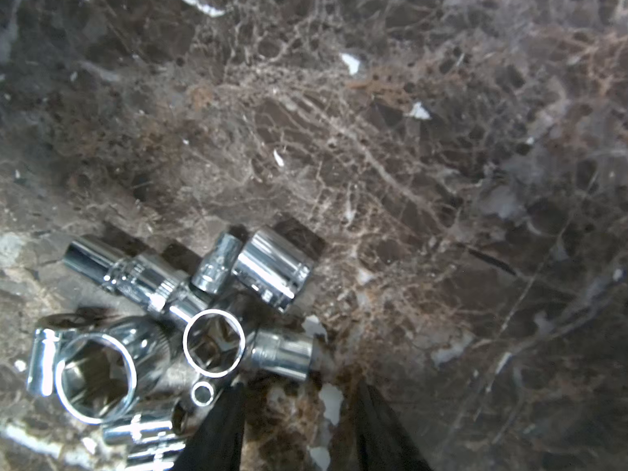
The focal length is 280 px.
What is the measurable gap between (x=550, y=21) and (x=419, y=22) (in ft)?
0.139

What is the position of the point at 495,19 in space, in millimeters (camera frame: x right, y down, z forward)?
(61, -68, 98)

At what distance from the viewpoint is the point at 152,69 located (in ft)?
0.324

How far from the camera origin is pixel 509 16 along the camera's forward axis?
3.86 inches

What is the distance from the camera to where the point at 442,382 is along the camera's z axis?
3.83 inches

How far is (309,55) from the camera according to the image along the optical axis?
0.098 meters

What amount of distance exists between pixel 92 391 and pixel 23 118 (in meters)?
0.100

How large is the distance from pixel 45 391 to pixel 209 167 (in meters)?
0.088

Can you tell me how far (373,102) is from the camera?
9.8 centimetres

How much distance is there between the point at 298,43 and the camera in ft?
0.323

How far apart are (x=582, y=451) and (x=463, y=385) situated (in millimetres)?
43

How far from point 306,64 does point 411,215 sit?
0.062m

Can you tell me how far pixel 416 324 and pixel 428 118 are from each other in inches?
2.60

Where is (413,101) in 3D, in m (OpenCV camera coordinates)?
(0.034, -0.043, 0.098)

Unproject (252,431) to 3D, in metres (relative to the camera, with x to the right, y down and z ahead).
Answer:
(-0.023, 0.066, 0.098)

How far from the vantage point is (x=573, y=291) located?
9.7cm

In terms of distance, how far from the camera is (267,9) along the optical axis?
3.89 inches

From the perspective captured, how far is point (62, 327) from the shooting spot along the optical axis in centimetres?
8.6
